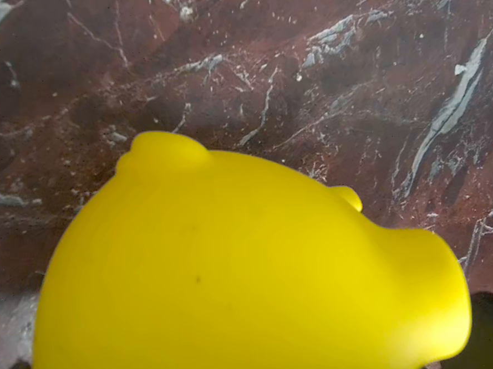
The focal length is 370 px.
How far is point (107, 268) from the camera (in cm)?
8.2
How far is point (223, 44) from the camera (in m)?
0.156
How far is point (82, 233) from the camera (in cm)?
9.0
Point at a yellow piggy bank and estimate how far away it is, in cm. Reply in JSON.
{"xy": [245, 319], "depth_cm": 7.5}
